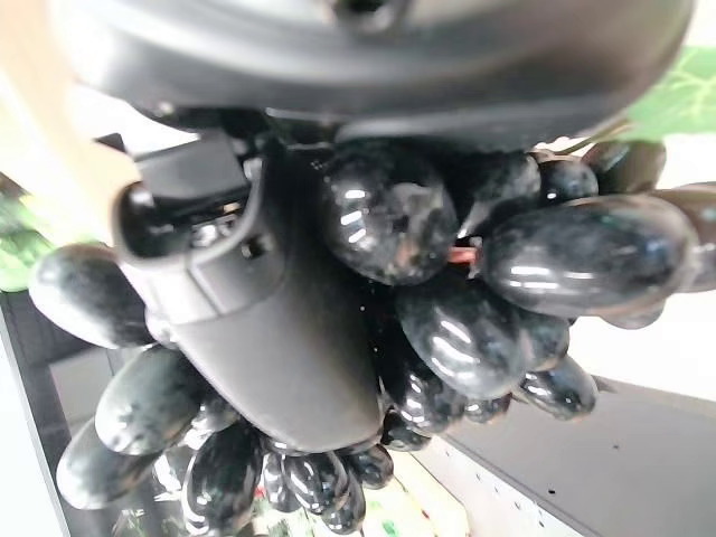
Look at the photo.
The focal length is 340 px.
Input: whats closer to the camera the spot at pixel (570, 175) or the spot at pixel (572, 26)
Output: the spot at pixel (572, 26)
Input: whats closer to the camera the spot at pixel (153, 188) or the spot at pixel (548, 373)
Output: the spot at pixel (153, 188)
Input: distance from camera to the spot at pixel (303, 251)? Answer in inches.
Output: approximately 2.6in
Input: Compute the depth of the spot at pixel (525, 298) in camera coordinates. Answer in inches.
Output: approximately 2.8in
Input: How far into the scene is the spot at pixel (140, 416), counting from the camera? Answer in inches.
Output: approximately 3.1in
